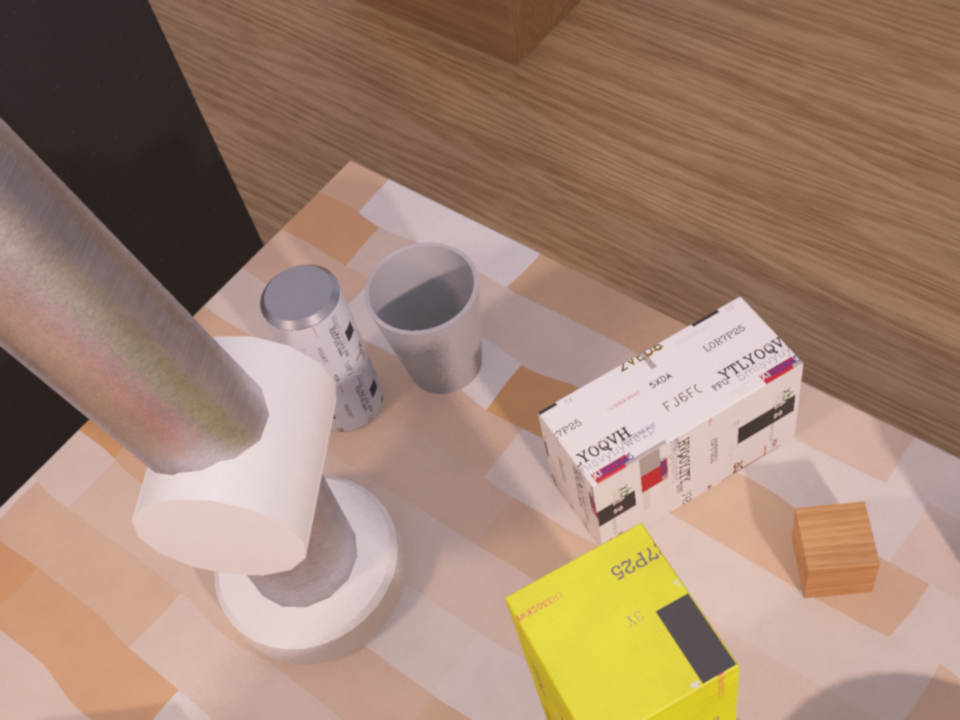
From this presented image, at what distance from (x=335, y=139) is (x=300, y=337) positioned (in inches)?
55.93

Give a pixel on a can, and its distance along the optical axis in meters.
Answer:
(326, 337), 0.762 meters

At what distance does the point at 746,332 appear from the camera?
740mm

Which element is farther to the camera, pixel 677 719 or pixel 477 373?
pixel 477 373

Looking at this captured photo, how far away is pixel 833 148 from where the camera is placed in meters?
1.92

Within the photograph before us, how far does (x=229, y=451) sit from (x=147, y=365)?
0.248 feet

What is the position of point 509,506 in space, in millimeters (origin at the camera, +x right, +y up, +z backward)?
(20, -99, -800)

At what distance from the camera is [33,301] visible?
49.8 centimetres

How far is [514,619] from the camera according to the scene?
54.8cm

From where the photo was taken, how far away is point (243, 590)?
2.481 ft

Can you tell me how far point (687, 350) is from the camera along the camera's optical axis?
2.426ft

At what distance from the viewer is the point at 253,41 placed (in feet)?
7.57

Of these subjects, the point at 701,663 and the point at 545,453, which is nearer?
the point at 701,663

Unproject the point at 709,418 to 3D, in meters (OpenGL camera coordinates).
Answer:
(0.138, -0.035, -0.711)

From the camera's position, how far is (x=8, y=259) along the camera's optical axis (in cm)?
48.0

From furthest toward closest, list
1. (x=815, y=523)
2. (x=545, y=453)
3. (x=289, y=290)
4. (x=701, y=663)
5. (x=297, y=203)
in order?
(x=297, y=203) > (x=545, y=453) > (x=289, y=290) > (x=815, y=523) > (x=701, y=663)

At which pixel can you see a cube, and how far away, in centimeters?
(835,549), 70.3 centimeters

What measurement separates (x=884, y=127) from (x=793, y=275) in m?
0.34

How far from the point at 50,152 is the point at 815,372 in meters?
1.09
